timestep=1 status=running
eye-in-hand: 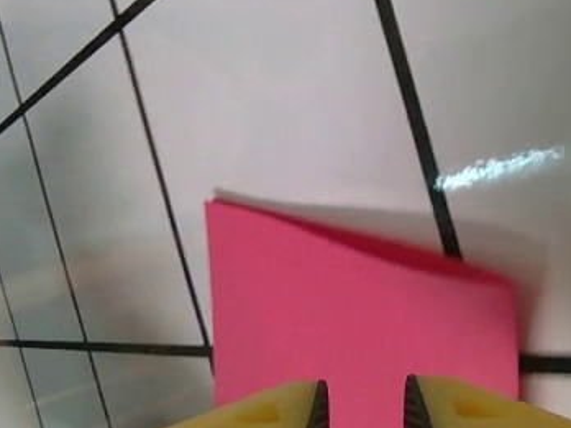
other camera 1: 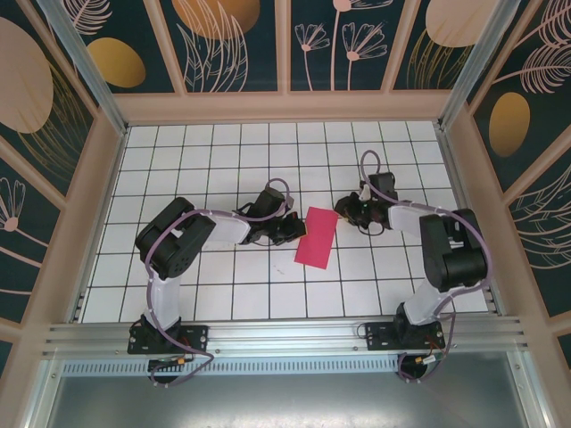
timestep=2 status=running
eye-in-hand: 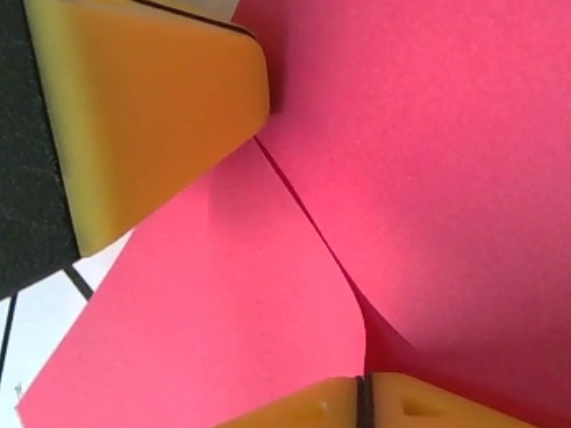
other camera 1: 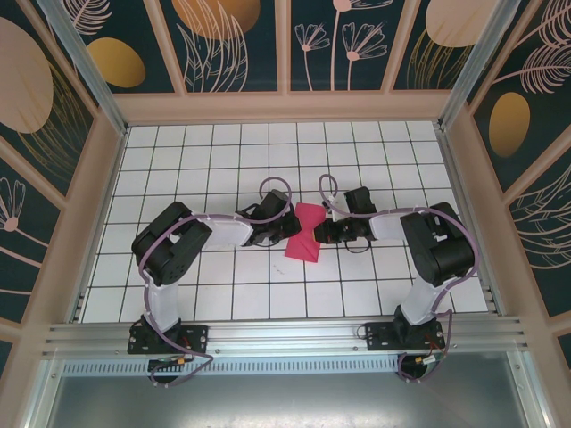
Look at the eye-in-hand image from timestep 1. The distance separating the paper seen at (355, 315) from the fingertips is 4.7 cm.
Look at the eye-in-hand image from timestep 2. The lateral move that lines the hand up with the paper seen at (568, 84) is 2.4 cm to the right.
